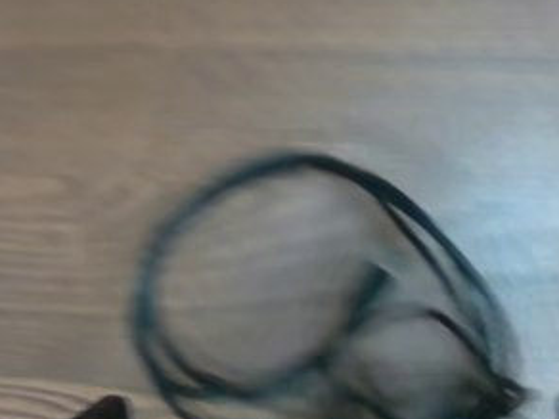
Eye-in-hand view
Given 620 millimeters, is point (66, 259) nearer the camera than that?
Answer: yes
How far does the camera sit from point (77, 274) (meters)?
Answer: 0.395 meters
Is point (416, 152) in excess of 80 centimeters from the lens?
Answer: no
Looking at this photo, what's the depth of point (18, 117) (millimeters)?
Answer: 417 millimeters
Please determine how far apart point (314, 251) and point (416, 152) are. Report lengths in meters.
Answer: 0.084 meters
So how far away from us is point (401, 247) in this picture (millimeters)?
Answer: 357 millimeters
